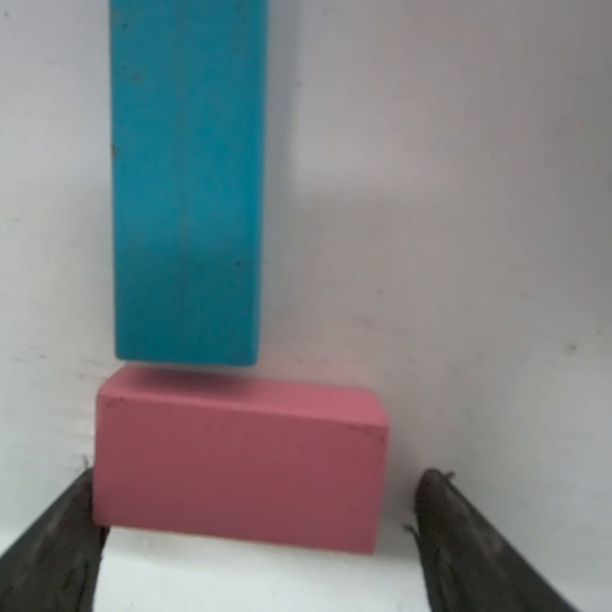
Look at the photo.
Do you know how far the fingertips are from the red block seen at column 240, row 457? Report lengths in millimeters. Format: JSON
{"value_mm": 27}
